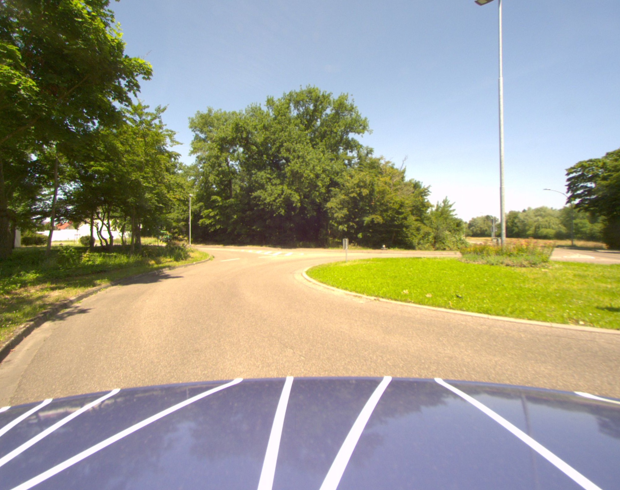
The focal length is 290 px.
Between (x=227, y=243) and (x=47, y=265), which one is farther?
(x=227, y=243)

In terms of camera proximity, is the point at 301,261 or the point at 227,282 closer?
the point at 227,282

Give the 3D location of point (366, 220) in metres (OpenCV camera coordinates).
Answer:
(5.22, -2.39, 27.70)

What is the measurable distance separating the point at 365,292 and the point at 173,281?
274 inches

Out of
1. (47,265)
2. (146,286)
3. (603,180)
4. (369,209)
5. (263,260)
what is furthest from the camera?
(603,180)

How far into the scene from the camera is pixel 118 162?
1056cm

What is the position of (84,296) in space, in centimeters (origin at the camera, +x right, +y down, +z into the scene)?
(-606, 136, 739)

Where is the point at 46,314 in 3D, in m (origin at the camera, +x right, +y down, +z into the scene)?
(-5.48, 1.43, 5.69)

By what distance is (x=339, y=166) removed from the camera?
3152 cm

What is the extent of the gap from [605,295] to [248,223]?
34655 millimetres

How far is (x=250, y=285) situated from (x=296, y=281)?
157cm

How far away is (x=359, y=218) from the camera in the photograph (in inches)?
1206

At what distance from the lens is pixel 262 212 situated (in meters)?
32.7

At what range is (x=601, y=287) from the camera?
297 inches

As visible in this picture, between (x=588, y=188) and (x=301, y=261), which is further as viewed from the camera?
(x=588, y=188)

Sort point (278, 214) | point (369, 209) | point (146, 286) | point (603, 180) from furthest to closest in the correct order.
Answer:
1. point (603, 180)
2. point (278, 214)
3. point (369, 209)
4. point (146, 286)

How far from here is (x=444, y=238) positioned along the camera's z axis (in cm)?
3172

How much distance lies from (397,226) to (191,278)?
70.4ft

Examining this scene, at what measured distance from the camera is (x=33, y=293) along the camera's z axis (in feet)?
24.3

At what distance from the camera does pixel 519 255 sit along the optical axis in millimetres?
10017

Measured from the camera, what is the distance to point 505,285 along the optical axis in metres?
7.81

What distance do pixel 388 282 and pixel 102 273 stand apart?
1053 cm

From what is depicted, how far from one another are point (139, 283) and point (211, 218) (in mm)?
27106
